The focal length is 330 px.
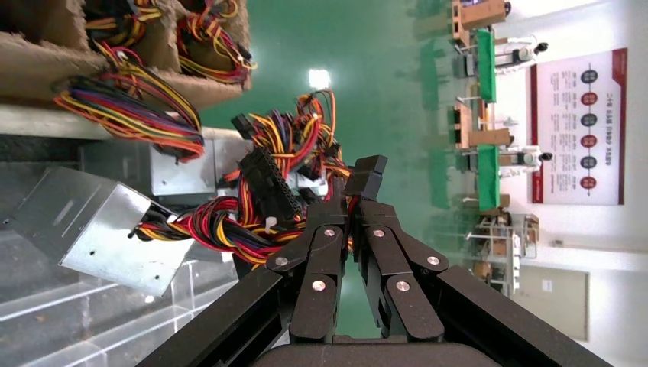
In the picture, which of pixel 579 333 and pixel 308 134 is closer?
pixel 308 134

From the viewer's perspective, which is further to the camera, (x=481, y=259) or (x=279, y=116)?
(x=481, y=259)

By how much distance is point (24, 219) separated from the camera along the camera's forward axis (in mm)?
345

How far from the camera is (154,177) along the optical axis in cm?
34.7

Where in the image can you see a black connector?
(367, 175)

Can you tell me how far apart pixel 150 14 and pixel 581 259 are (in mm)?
7069

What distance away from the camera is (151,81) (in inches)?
12.20

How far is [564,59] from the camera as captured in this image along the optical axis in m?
5.67

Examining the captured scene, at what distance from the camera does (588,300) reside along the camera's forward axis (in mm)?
5557

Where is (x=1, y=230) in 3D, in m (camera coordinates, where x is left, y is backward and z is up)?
(0.343, -0.349, -0.046)

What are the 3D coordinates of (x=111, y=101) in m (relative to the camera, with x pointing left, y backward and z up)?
(0.178, -0.274, 0.071)

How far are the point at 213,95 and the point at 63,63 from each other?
171 millimetres

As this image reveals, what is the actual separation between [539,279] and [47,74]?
706.3 centimetres

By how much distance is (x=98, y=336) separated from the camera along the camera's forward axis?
1.379 feet

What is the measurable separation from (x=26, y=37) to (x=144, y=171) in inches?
8.88

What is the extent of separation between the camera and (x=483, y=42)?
546.4 cm

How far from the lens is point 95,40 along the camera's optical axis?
1.219 ft

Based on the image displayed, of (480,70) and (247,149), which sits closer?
(247,149)
